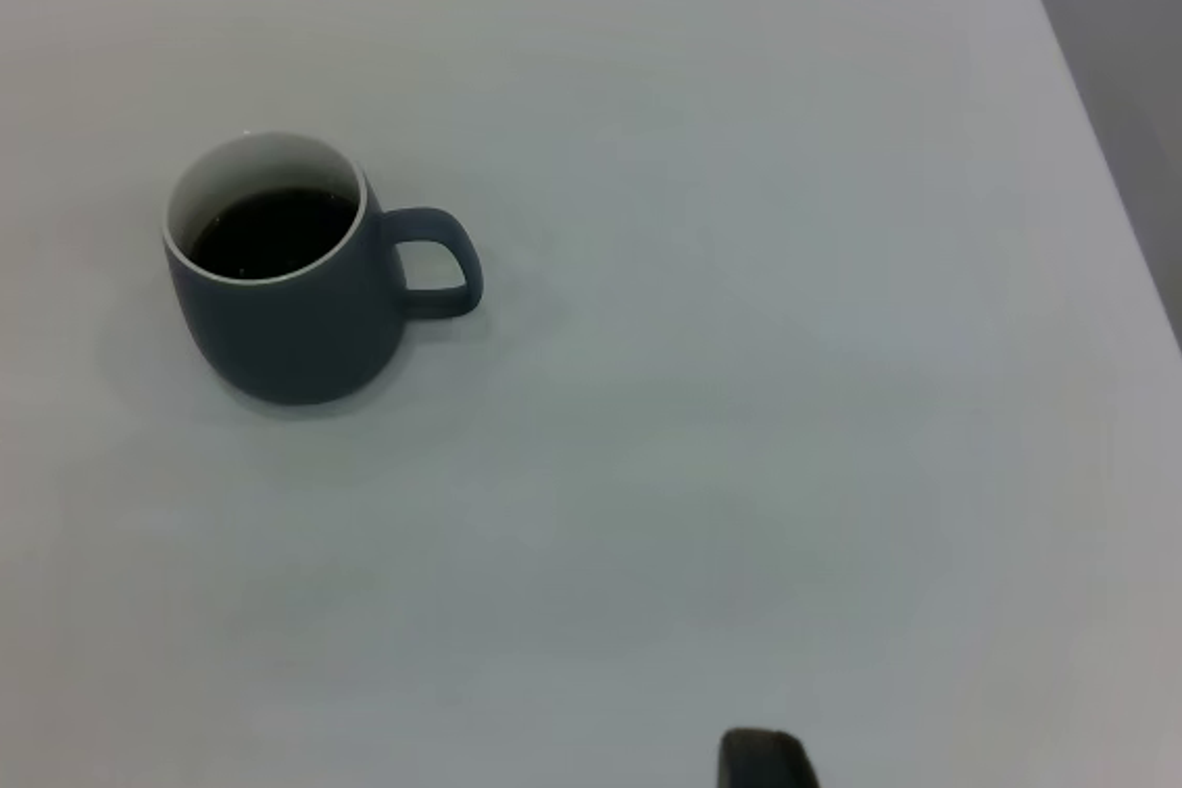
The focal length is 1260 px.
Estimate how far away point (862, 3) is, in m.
0.680
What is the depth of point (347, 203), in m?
0.547
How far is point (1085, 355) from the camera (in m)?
0.572
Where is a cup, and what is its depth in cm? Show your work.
Pixel: (299, 336)
Opposite edges: (228, 142), (384, 364)
Size in pixels = sqrt((384 - 228)^2 + (364 - 142)^2) = 271 px
Physical size: about 11.3 cm
Distance from the camera = focal length * physical size / size in pixels = 1260 * 11.3 / 271 = 52.5 cm
